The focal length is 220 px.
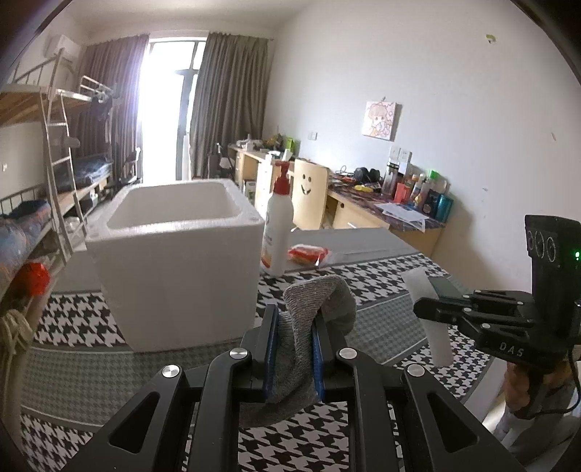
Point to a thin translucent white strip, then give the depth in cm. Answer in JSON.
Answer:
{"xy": [439, 345], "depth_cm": 14.1}

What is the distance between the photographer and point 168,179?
3.159m

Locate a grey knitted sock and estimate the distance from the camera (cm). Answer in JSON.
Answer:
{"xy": [309, 327], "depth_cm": 10.3}

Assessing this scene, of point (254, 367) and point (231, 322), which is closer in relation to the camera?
point (254, 367)

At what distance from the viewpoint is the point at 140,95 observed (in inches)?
84.06

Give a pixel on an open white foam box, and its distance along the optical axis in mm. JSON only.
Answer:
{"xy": [174, 269], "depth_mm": 178}

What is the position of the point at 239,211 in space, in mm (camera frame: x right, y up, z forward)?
(-54, 42, 221)

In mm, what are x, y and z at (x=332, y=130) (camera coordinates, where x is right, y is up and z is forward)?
(374, 1116, 1810)

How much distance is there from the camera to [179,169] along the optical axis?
3.169 metres

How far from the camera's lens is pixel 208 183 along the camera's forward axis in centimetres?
29.8

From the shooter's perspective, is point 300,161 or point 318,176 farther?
point 300,161

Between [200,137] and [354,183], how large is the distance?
2756 millimetres

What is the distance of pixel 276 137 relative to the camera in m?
2.631

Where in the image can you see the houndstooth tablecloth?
(73, 316)

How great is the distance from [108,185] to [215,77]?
88.39 inches

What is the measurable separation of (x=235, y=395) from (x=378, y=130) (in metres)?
1.713

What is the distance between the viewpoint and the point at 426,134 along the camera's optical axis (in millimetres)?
1039

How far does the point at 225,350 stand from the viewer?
0.812 feet

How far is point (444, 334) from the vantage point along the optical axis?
0.142 m

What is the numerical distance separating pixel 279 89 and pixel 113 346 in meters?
3.459

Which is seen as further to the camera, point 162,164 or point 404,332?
point 162,164
